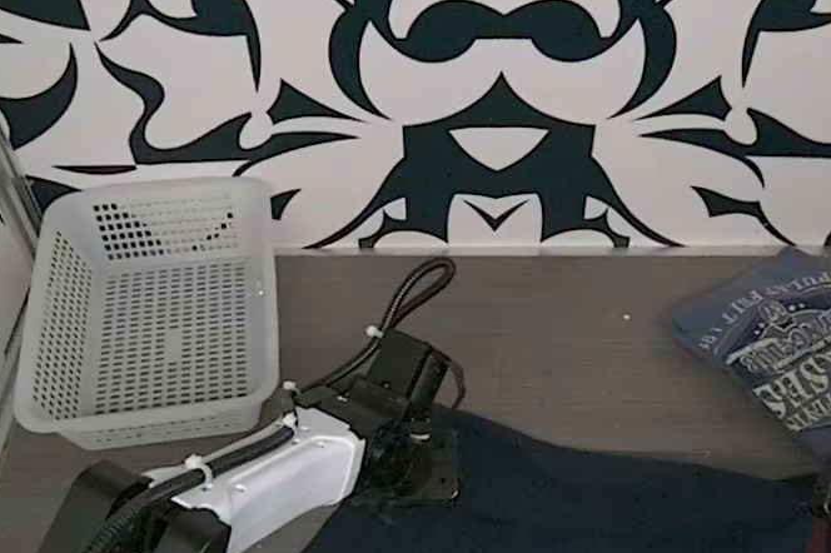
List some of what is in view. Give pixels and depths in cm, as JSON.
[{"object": "white plastic laundry basket", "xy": [152, 304], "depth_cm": 117.0}, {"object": "blue-grey tank top", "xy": [800, 332], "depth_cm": 110.2}]
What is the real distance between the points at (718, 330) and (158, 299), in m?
0.680
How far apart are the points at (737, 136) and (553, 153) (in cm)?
22.4
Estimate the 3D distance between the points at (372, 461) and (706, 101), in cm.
65.5
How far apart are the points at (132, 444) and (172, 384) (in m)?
0.104
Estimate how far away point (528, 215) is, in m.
1.238
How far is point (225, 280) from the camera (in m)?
1.194
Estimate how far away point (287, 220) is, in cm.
124.4
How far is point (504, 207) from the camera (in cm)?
122.6
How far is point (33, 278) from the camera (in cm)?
106.2
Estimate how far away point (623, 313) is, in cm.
117.1
